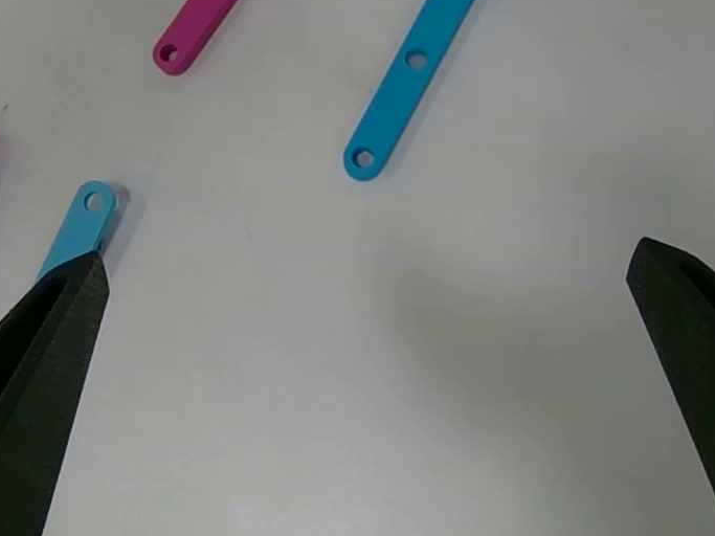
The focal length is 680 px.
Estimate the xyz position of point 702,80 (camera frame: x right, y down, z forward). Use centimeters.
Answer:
(14.2, -7.7, 29.3)

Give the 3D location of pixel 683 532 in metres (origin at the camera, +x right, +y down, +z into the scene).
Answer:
(0.121, 0.099, 0.257)

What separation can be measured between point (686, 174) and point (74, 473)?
291 mm

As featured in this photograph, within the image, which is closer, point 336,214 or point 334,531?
point 334,531

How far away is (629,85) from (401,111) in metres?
0.096

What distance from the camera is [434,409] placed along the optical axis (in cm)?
27.9

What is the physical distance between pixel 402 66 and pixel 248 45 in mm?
77

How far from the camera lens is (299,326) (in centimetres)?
29.5

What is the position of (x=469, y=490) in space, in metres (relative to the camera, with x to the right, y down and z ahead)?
(0.044, 0.089, 0.270)

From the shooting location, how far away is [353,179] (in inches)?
12.02

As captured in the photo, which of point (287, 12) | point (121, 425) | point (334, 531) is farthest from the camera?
point (287, 12)

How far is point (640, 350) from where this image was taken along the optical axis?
27.3cm

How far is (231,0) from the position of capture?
32.9 centimetres

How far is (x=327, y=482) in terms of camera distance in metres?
0.279

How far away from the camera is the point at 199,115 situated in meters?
0.323

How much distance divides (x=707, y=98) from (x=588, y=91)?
46mm

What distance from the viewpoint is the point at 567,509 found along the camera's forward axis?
264 millimetres

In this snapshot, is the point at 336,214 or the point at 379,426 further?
the point at 336,214

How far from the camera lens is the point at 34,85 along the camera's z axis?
0.341 meters

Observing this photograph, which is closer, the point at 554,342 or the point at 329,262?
the point at 554,342

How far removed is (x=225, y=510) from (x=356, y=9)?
233 millimetres

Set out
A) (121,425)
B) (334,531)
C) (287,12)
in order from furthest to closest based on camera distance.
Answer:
(287,12)
(121,425)
(334,531)

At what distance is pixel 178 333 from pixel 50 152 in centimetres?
11.6
